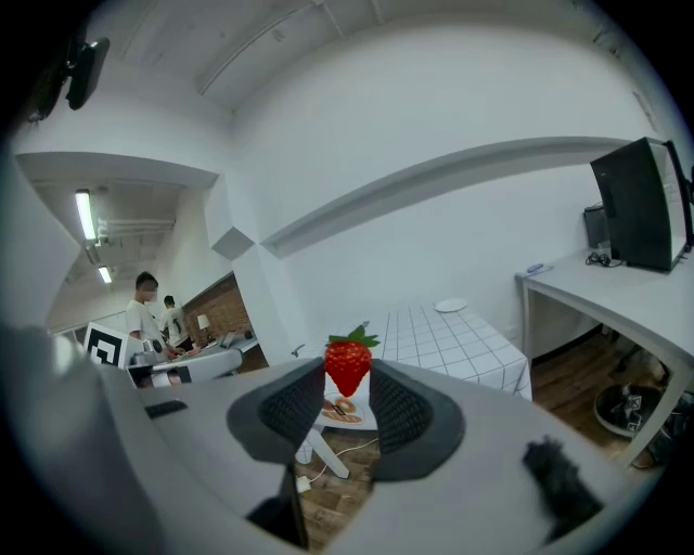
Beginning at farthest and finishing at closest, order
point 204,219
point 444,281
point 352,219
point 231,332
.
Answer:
point 204,219, point 231,332, point 352,219, point 444,281

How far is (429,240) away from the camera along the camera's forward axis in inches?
33.98

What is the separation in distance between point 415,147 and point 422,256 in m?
0.590

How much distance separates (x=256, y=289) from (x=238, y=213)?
23.38 inches

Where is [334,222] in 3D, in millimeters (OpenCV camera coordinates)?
(-92, -361, 1055)

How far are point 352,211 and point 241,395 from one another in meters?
1.057

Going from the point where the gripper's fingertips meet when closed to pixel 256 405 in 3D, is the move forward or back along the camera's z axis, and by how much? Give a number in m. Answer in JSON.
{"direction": "back", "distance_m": 0.057}

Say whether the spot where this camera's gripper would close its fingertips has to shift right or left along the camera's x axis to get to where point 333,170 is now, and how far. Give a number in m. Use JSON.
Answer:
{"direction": "left", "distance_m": 0.080}

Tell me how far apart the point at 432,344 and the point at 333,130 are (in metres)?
1.227

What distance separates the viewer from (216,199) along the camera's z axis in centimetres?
101.4

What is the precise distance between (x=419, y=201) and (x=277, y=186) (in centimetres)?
93.4

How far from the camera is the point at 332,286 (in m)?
1.135

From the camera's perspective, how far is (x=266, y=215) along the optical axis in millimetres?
1065

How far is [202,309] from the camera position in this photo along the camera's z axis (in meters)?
2.016

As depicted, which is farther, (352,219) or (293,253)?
(293,253)

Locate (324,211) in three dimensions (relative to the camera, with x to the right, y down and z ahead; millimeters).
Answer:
(-153, -421, 1011)

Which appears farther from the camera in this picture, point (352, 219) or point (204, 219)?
point (204, 219)

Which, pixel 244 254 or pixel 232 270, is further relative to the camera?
pixel 232 270

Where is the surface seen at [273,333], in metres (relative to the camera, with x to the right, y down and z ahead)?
(-0.584, 0.443, 1.178)

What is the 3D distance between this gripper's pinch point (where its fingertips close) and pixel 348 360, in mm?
9

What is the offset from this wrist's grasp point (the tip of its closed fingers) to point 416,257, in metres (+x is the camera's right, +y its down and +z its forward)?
(0.405, -0.166, 0.798)

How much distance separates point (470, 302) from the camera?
826 millimetres

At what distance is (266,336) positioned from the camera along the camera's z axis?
4.021 ft

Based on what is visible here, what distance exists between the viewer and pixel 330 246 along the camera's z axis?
1.093 m

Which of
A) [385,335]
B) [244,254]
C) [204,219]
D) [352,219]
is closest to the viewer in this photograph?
[385,335]

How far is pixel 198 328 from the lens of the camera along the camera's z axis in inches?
84.83

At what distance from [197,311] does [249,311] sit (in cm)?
186.6
